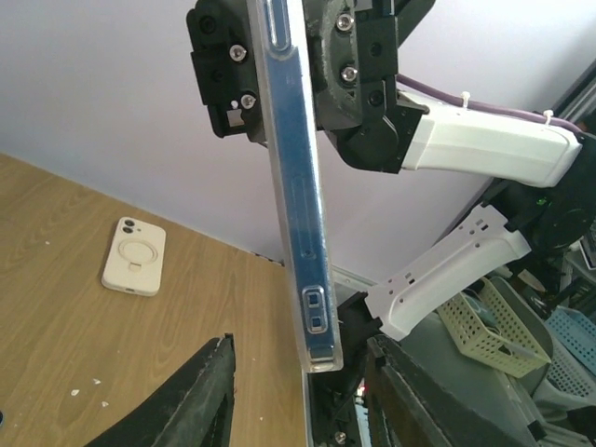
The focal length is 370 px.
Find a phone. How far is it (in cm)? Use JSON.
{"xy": [135, 256], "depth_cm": 53.8}
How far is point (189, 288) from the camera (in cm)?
55.9
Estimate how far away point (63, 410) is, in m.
0.349
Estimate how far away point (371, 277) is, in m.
0.850
